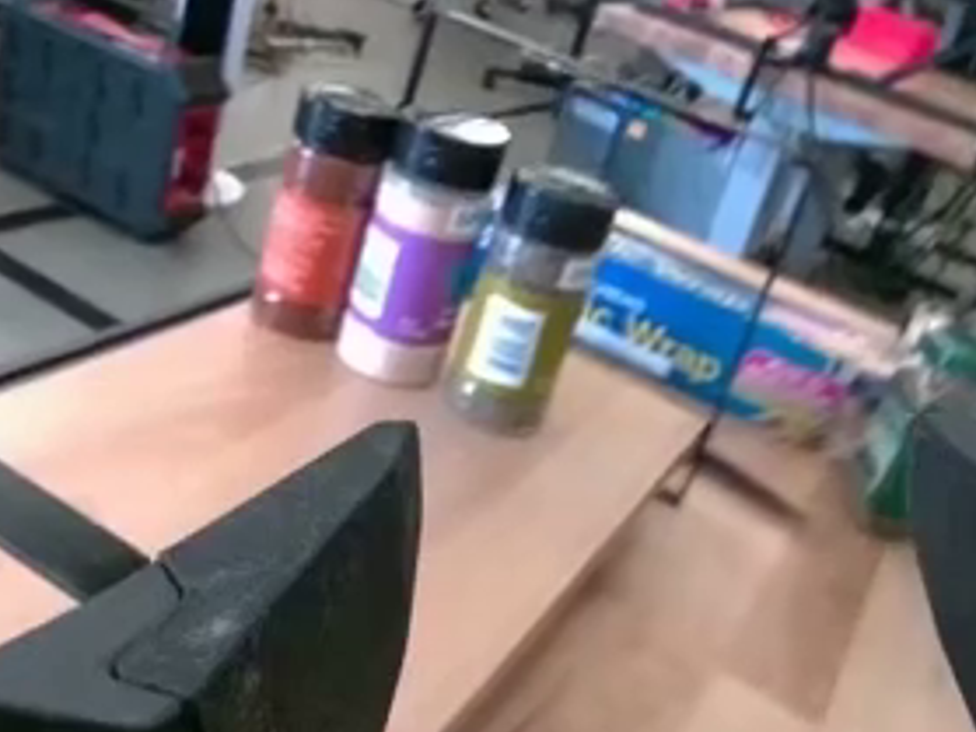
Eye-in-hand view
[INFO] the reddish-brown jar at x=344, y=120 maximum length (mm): 109
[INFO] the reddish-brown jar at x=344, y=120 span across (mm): 39
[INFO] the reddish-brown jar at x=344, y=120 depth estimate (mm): 455
